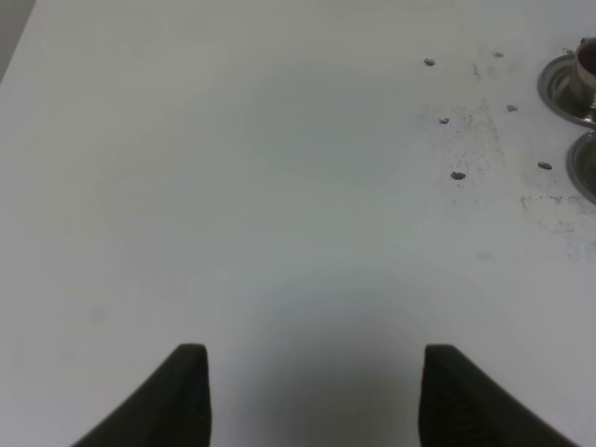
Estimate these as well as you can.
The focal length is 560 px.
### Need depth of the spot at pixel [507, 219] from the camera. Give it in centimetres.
Approx. 43 centimetres

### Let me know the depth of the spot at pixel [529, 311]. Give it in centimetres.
Approx. 38 centimetres

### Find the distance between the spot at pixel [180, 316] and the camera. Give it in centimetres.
Approx. 39 centimetres

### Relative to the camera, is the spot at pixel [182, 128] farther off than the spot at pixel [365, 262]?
Yes

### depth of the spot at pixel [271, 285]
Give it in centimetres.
Approx. 40 centimetres

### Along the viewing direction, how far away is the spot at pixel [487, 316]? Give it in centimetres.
Approx. 38 centimetres

